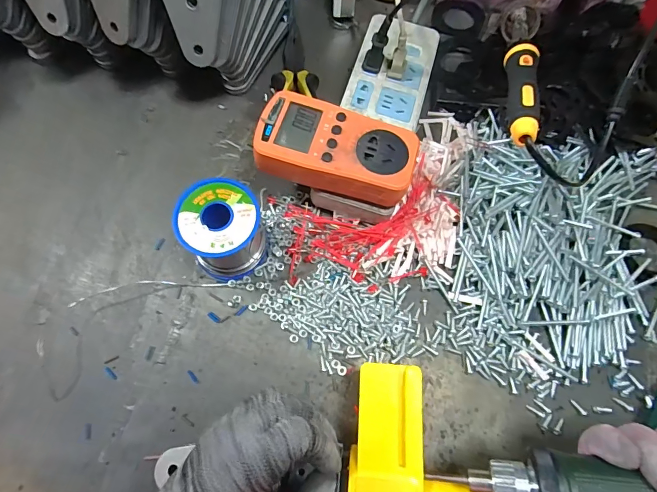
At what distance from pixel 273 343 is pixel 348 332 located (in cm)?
6.4

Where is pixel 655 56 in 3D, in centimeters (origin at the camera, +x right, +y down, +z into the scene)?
(32.8, -19.0, 40.2)

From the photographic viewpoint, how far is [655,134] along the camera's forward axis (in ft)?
1.30

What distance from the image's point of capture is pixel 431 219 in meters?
0.35

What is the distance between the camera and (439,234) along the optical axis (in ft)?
1.17

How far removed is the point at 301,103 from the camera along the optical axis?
326 mm

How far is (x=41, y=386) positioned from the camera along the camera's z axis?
30.8 centimetres

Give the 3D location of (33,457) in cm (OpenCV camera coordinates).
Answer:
(-22.4, 16.0, 29.1)

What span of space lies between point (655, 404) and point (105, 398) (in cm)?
43.3

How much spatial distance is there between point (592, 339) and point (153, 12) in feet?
1.57

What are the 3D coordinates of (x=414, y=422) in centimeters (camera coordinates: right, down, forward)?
(5.7, 11.7, 26.1)

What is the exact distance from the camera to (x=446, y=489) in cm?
25.6

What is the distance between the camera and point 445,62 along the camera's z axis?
0.43 meters

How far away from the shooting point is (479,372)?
324 mm

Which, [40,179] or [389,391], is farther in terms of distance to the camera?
[40,179]

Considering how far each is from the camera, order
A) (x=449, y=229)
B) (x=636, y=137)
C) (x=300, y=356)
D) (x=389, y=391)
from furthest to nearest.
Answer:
1. (x=636, y=137)
2. (x=449, y=229)
3. (x=300, y=356)
4. (x=389, y=391)

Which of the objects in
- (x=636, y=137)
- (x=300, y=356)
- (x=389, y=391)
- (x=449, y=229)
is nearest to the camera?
(x=389, y=391)

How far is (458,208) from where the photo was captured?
36.3 centimetres

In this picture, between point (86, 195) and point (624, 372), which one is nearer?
point (624, 372)

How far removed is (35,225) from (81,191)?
5.0cm

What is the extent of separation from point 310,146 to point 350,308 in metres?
0.14

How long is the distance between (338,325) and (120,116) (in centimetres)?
31.2
